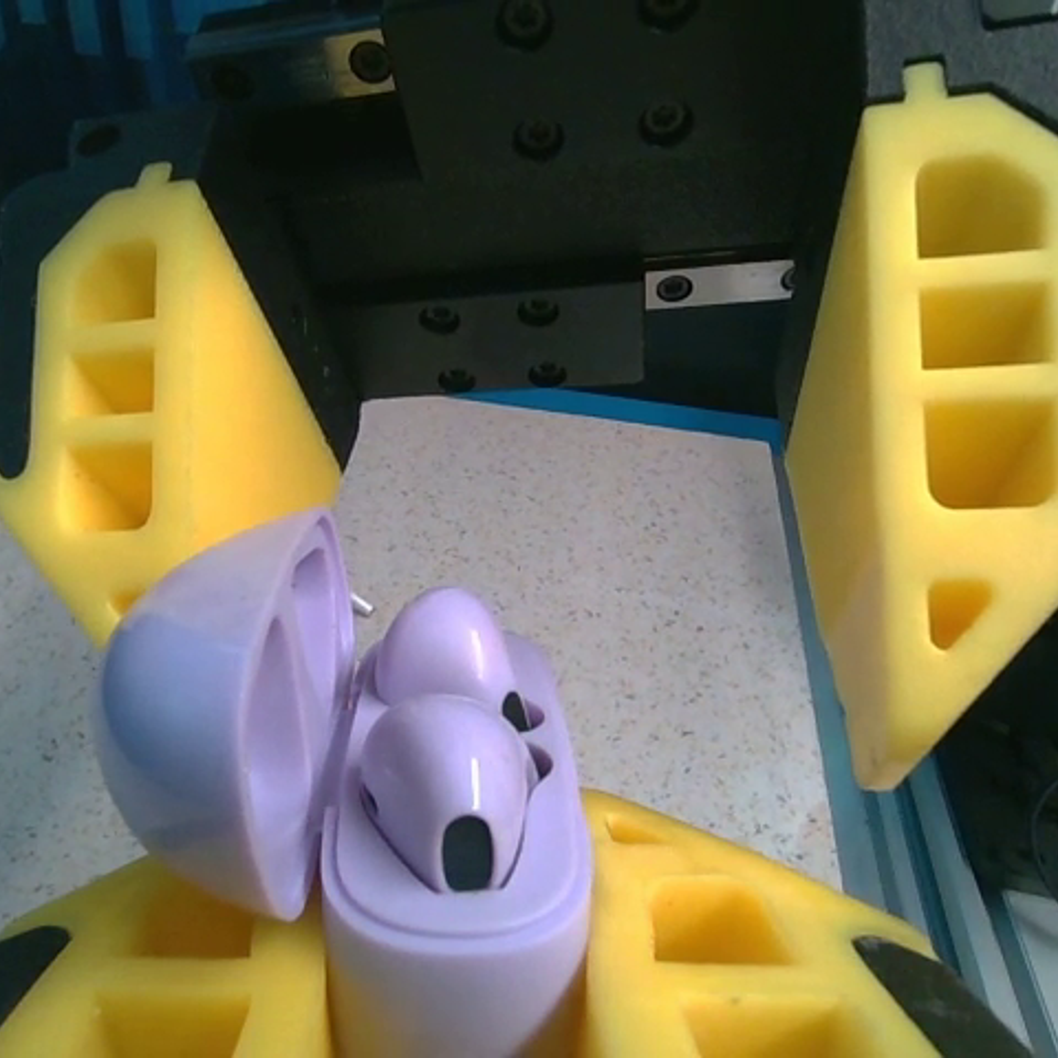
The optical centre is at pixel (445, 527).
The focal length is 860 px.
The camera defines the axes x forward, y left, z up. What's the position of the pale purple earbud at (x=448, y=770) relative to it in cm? (6.0, 0.0, -1.7)
